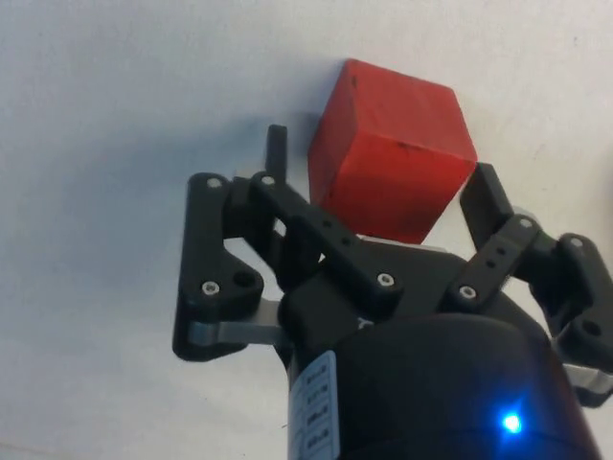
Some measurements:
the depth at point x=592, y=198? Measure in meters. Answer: The camera is 0.299 meters from point x=592, y=198.
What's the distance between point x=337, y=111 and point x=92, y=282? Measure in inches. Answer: About 7.1 inches, straight-line.
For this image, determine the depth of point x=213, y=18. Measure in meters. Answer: 0.222 meters.
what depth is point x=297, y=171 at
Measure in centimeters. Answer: Close to 27.7 centimeters.
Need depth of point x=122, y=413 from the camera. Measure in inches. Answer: It's 17.2 inches away.
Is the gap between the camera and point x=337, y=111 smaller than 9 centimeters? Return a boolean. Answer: False
